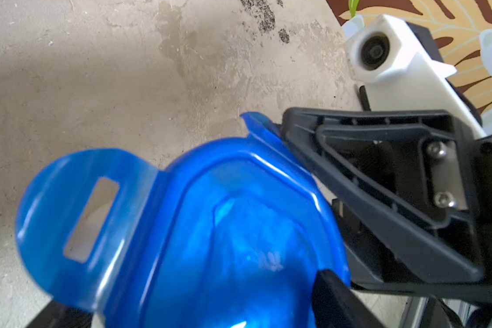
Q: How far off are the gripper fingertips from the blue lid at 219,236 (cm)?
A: 2.3 cm
